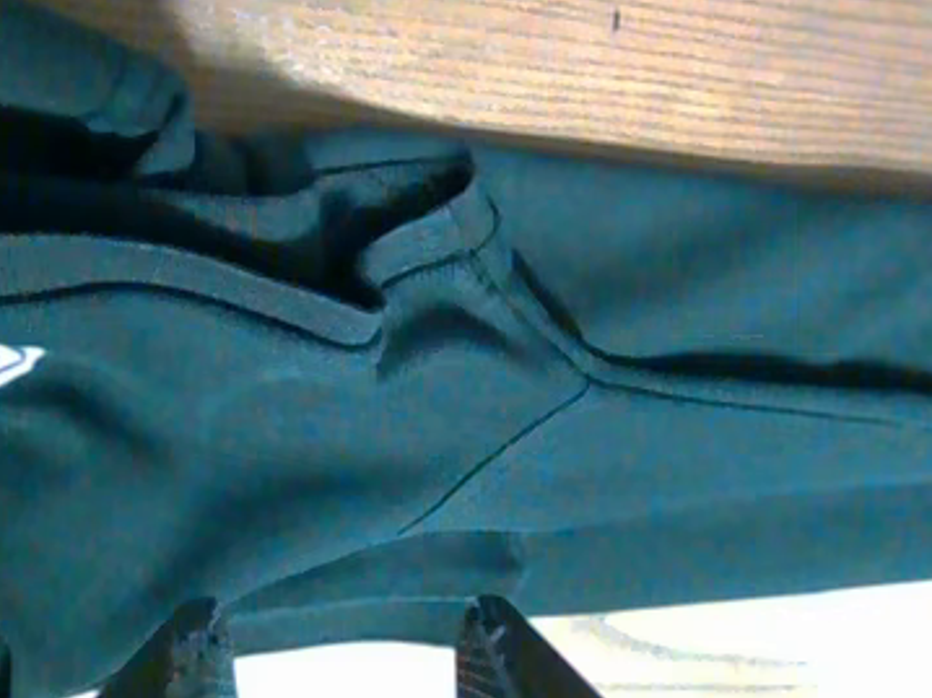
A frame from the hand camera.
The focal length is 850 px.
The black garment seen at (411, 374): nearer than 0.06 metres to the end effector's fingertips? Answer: No
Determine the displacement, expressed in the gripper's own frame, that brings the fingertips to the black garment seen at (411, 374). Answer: 0.017 metres right, 0.033 metres down and 0.124 metres forward
